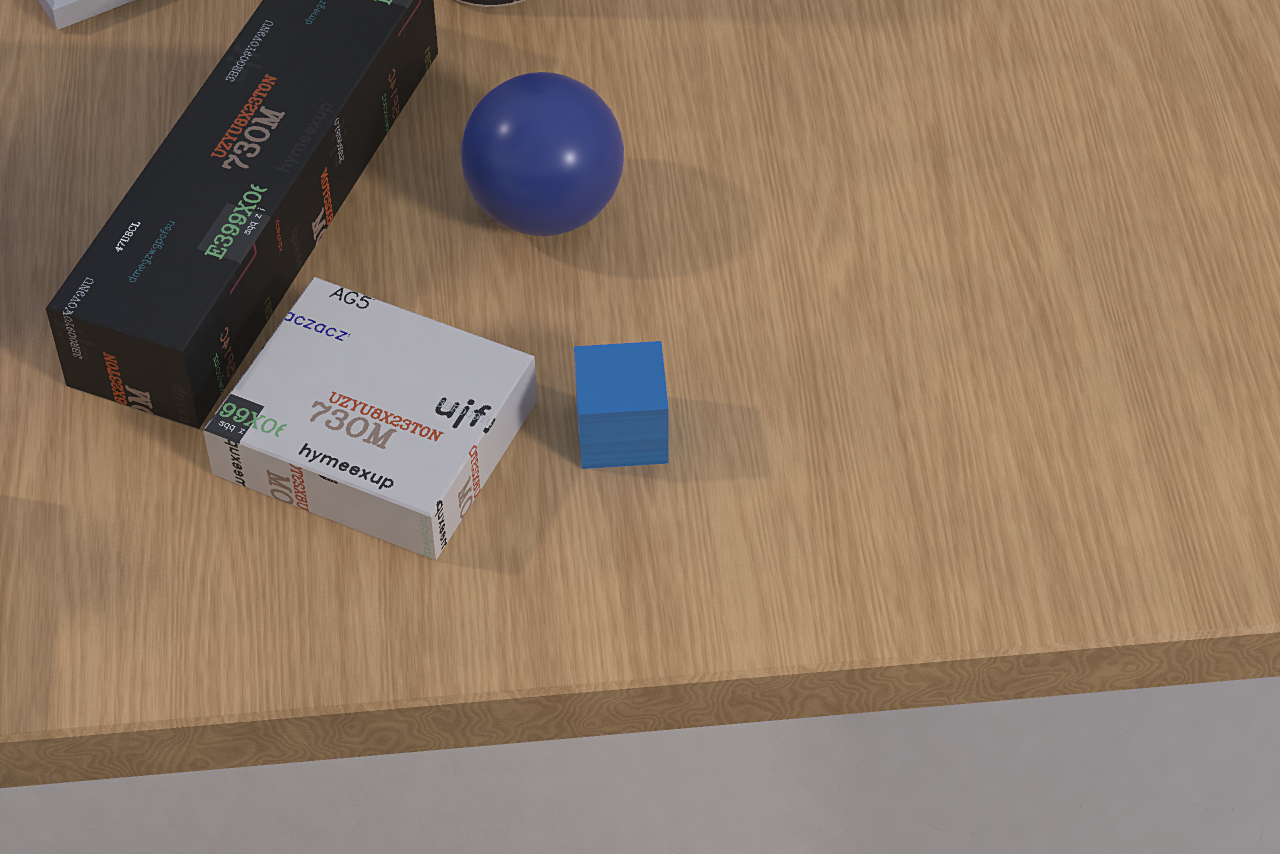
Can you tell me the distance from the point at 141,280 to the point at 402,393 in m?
0.10

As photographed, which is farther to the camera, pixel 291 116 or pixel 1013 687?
pixel 291 116

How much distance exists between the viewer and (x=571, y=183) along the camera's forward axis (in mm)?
940

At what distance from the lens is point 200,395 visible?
91.7 centimetres

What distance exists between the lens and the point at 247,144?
0.95 m

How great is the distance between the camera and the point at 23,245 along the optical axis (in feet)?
3.21

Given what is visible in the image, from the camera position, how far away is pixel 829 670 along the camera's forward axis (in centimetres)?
86.6

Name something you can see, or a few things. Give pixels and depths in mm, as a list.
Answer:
- ball (542, 154): 935 mm

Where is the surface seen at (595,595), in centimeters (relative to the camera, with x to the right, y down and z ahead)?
(-1.4, 5.4, 88.2)

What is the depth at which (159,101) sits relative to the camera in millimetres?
1021

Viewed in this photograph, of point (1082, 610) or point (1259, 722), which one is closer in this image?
point (1082, 610)

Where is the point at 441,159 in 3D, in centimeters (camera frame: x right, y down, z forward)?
(-7.2, -9.7, 100.2)

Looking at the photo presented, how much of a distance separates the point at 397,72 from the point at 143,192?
0.375 feet

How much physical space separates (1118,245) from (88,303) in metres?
0.36

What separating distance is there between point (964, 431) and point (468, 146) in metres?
0.20

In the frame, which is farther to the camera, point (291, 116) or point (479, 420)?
point (291, 116)

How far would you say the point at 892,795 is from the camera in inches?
76.04

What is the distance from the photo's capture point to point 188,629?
875 millimetres
